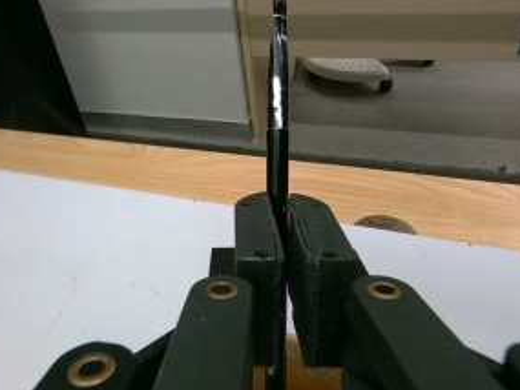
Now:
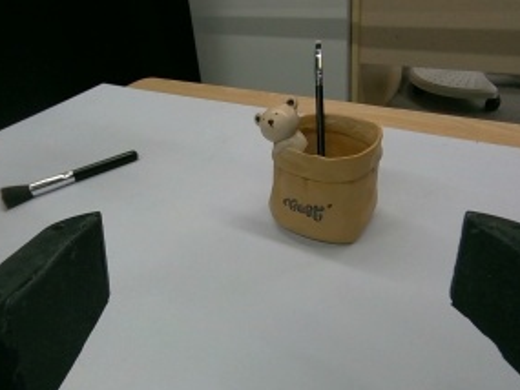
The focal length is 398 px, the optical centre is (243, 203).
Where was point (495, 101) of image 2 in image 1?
[388, 82]
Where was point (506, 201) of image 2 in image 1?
out of view
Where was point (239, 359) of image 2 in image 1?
out of view
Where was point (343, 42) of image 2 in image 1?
[232, 35]
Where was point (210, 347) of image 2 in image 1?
out of view
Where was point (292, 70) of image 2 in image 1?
[179, 69]
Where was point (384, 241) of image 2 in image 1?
out of view
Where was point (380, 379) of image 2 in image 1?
out of view
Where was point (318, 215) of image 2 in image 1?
out of view
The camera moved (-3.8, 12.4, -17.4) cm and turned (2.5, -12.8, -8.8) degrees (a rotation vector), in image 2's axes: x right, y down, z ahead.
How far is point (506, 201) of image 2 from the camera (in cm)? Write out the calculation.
Same point in image 1: out of view, so can't triangulate
Depth by eye ≈ 31.4 cm
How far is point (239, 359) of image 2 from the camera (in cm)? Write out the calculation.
Same point in image 1: out of view, so can't triangulate
Depth by eye ≈ 23.2 cm
